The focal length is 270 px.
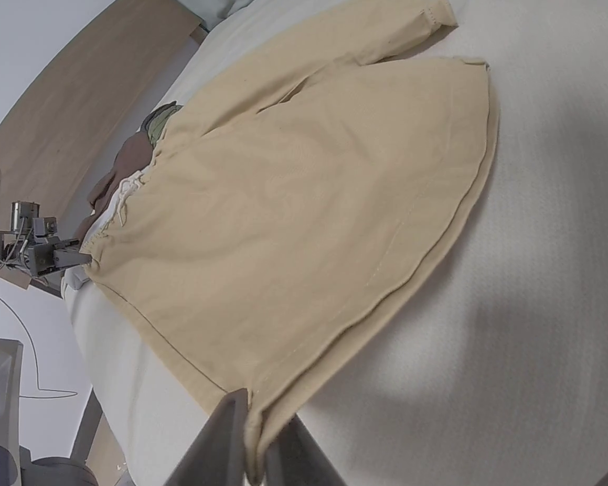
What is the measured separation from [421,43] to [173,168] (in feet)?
0.948

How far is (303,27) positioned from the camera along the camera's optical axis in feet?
0.952

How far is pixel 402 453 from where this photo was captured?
0.091 m

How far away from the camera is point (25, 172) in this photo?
0.631 m

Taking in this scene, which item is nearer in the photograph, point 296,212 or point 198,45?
point 296,212

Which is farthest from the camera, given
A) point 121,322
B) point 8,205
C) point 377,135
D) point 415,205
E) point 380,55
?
point 8,205

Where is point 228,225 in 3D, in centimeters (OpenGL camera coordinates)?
(-5.7, 1.4, -20.2)

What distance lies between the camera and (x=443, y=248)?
0.112m

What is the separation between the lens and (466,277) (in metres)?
0.109

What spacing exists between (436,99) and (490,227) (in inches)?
3.17

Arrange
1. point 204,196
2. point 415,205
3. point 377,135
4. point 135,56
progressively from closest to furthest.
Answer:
1. point 415,205
2. point 377,135
3. point 204,196
4. point 135,56

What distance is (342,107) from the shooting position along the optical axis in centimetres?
18.0

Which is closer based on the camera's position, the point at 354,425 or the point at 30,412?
the point at 354,425

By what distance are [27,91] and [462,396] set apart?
134.2 centimetres

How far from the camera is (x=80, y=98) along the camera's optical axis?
0.760 metres

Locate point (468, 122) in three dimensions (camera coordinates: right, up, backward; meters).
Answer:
(0.087, 0.062, -0.128)

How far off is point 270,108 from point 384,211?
6.36 inches

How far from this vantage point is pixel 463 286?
0.108 metres

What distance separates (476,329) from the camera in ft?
0.323

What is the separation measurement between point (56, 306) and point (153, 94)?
98.0cm

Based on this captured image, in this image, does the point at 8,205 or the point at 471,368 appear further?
the point at 8,205

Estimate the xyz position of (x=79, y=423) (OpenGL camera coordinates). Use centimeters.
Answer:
(-96.3, -81.6, -79.7)

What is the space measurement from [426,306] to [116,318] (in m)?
0.348
